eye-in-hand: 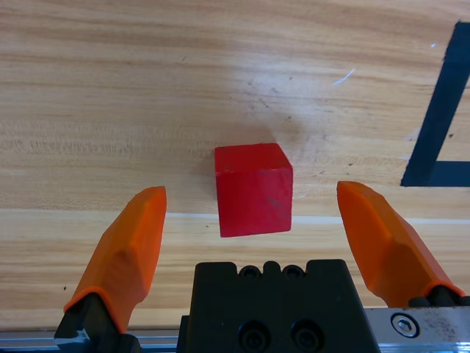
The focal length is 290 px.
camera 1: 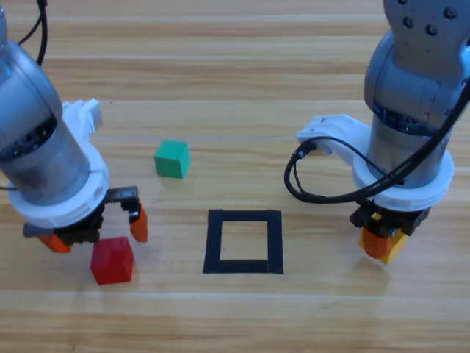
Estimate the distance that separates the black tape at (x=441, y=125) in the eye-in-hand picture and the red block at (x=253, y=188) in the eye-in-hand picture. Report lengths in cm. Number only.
13.7
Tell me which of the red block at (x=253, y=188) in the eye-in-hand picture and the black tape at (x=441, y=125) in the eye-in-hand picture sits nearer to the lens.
red block
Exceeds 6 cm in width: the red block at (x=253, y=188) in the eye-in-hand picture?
No
